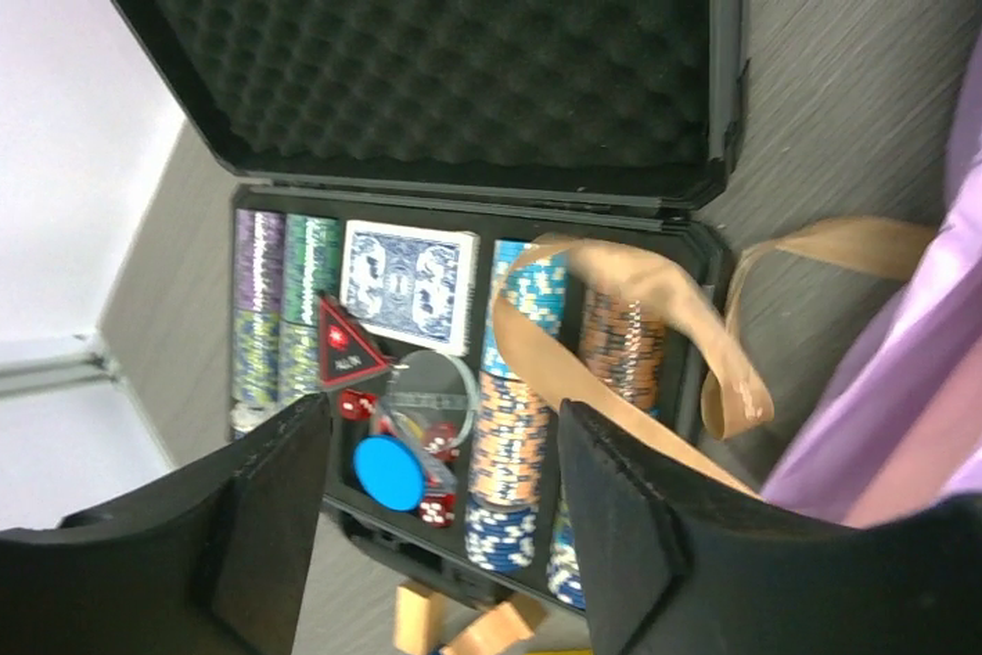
The tan ribbon sits 0.232 m from the gripper's fingertips.
The distance separating the lilac paper @ (981,259) from the fingertips is 0.187 m.
